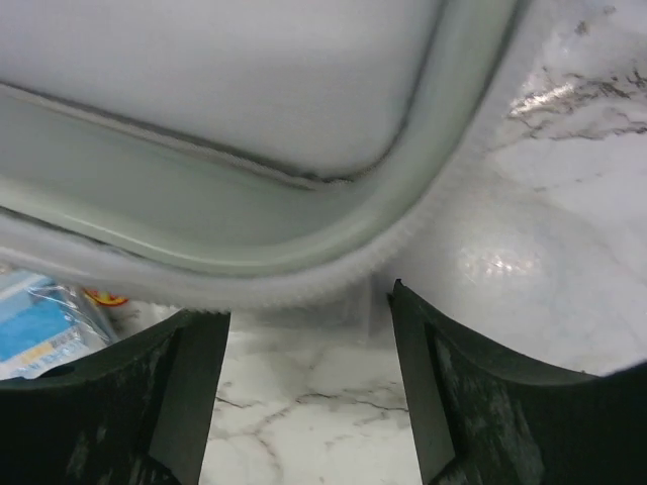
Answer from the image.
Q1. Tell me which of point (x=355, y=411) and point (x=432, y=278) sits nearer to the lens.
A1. point (x=432, y=278)

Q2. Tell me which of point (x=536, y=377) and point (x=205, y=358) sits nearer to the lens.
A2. point (x=536, y=377)

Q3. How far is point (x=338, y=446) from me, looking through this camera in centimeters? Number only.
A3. 17.9

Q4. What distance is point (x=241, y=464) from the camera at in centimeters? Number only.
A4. 19.1

